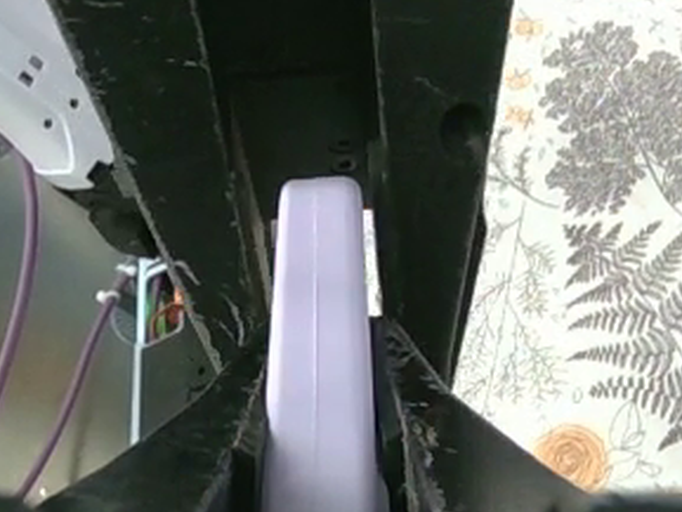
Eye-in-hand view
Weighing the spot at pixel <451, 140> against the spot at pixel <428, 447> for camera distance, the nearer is the spot at pixel <428, 447>.
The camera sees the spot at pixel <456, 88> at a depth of 137mm.
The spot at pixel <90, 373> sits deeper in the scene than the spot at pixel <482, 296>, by 136mm.
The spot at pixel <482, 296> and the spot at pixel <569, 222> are 65mm apart.
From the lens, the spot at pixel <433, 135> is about 141mm away.
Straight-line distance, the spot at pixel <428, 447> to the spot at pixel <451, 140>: 64mm.
